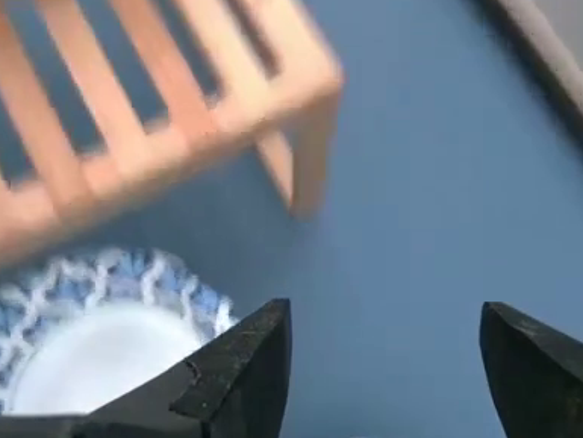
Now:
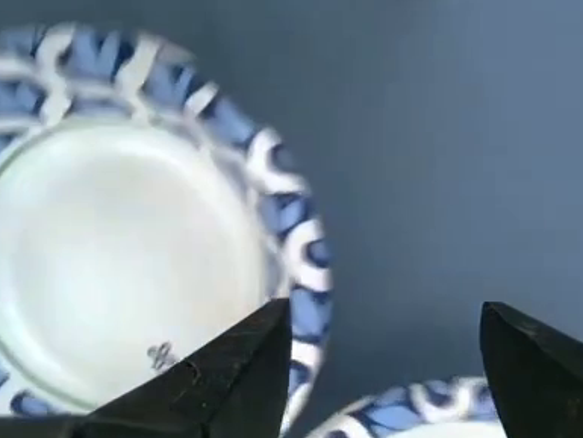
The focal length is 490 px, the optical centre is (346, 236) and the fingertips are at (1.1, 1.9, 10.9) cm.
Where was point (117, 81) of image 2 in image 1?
[142, 279]
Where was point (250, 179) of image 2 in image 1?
[217, 330]
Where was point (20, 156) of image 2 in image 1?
[61, 331]
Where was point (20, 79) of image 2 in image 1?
[82, 281]
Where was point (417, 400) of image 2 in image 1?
out of view
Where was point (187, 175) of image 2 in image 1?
[170, 335]
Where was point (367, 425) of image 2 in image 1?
out of view
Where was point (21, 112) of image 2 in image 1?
[74, 302]
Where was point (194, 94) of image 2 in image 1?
[187, 284]
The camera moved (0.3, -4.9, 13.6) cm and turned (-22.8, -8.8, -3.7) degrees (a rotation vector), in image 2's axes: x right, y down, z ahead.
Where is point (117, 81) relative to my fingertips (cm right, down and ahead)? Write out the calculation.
In image 1: (142, 279)
Lens distortion: small
With the camera's turn undone = (142, 279) rotated by (22.8, 8.8, 3.7) degrees = (223, 70)
Shift in x = 223 - 117 = 106 px
Pixels from centre = 223 - 346 = -123 px
Depth = (focal length * move right - pixels from centre * move ahead) / shift = (490 * 0.3 - (-123) * 13.6) / 106 = (147 - (-1672.8)) / 106 = 1819.8 / 106 = 17.2 cm
Right of the camera = (x - centre x) * depth / focal length = (117 - 346) * 17.2 / 490 = -8.0 cm
Down from the camera = (y - centre y) * depth / focal length = (81 - 236) * 17.2 / 490 = -5.4 cm
Offset = (right, down, depth) - fingertips = (-8.0, -5.4, 17.2) - (1.1, 1.9, 10.9) = (-9.1, -7.3, 6.3) cm
Between the fingers? no
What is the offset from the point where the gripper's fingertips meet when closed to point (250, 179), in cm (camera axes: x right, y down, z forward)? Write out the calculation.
In image 1: (217, 330)
Lens distortion: small
With the camera's turn undone = (217, 330) rotated by (22.8, 8.8, 3.7) degrees = (296, 126)
Shift in y = 126 - 179 = -53 px
Pixels from centre = 126 - 236 = -110 px
Depth = (focal length * move down - pixels from centre * move ahead) / shift = (490 * (-4.9) - (-110) * 13.6) / (-53) = (-2401 - (-1496)) / (-53) = -905 / (-53) = 17.1 cm
Right of the camera = (x - centre x) * depth / focal length = (250 - 346) * 17.1 / 490 = -3.4 cm
Down from the camera = (y - centre y) * depth / focal length = (179 - 236) * 17.1 / 490 = -2.0 cm
Offset = (right, down, depth) - fingertips = (-3.4, -2.0, 17.1) - (1.1, 1.9, 10.9) = (-4.5, -3.9, 6.2) cm
Between the fingers? no
